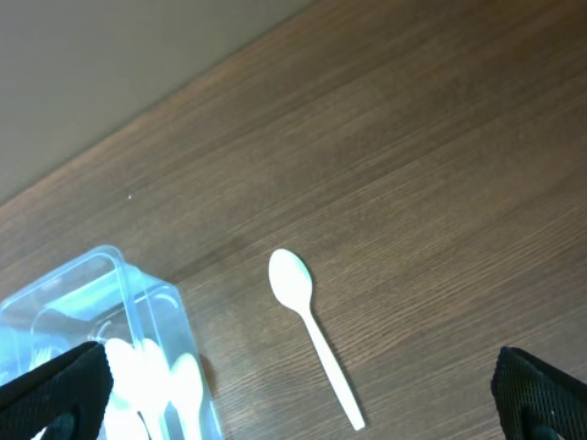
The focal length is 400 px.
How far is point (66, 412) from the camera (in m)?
0.079
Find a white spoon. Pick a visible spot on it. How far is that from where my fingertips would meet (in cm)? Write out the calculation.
Where the fingertips would meet: at (300, 364), depth ≈ 9.5 cm
White spoon: at (186, 384), depth ≈ 35.4 cm
Ahead = object depth − fingertip depth = 35.4 − 9.5 = 25.9 cm
Right of the fingertips ≈ -10.2 cm
Down from the fingertips ≈ 11.4 cm
Total distance = √(ahead² + right² + down²) = √(25.9² + (-10.2)² + 11.4²) = 30.1 cm
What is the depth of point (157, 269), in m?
0.416
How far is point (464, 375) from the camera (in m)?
0.305
